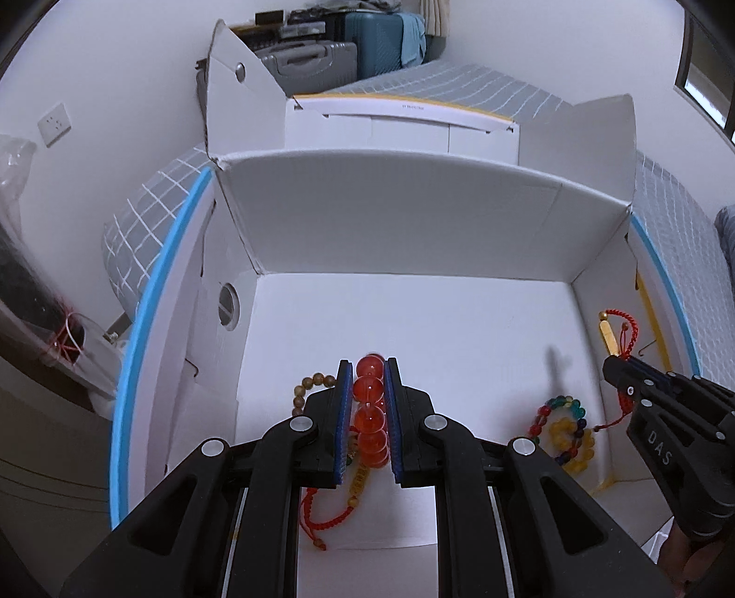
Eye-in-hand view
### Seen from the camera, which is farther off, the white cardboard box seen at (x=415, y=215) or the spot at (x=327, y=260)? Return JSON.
{"value": "spot at (x=327, y=260)"}

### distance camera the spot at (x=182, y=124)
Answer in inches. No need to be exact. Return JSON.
{"value_in": 24}

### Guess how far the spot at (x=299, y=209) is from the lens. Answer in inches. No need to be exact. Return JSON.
{"value_in": 7}

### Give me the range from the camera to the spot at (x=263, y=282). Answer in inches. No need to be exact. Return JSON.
{"value_in": 9}

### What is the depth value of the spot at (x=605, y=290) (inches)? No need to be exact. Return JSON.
{"value_in": 8}

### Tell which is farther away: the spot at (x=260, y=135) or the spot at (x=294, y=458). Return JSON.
{"value": "spot at (x=260, y=135)"}

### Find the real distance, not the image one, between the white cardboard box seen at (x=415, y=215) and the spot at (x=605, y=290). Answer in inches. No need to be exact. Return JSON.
{"value_in": 8}

